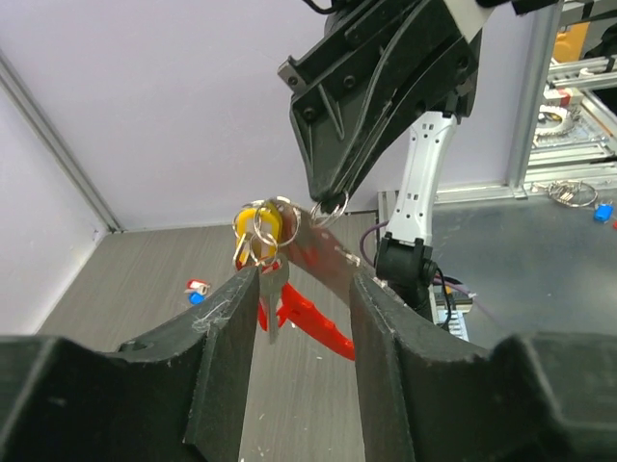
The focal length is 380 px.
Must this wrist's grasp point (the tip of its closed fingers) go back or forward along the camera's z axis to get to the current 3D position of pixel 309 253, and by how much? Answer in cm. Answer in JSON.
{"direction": "forward", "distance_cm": 4.2}

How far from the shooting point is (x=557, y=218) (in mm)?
725

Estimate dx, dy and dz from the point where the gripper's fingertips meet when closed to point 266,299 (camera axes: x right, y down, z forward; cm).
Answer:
(-1.9, 1.7, 4.3)

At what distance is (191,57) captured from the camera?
0.710 meters

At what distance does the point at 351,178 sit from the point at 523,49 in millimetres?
648

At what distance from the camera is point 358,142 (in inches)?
7.36

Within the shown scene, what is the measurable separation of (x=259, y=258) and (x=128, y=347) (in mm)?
116

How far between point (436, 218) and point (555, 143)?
378 millimetres

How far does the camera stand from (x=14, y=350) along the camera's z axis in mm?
34

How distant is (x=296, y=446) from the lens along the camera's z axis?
0.521 meters

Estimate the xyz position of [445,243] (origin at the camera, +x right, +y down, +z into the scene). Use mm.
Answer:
(268, 20, 736)

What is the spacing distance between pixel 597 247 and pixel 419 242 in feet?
1.215

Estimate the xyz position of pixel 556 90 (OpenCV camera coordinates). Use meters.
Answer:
(0.683, -0.392, 1.029)

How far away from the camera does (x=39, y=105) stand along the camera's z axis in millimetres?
810

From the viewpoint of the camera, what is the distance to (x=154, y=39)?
2.273 feet

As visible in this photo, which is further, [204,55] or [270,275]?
[204,55]

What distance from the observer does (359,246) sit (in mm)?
782

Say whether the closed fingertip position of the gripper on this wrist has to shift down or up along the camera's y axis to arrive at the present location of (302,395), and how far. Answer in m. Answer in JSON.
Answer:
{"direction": "down", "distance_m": 0.230}

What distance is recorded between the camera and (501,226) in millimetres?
739

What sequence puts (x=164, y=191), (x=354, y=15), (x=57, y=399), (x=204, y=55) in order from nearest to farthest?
1. (x=57, y=399)
2. (x=354, y=15)
3. (x=204, y=55)
4. (x=164, y=191)

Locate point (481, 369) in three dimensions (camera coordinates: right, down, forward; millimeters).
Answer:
(20, 16, 43)

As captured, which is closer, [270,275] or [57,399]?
[57,399]

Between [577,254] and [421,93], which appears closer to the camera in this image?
[421,93]

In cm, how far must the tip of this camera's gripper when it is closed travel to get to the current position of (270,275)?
4.1

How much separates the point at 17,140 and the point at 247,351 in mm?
924

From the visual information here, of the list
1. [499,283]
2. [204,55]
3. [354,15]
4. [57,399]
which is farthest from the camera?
[204,55]
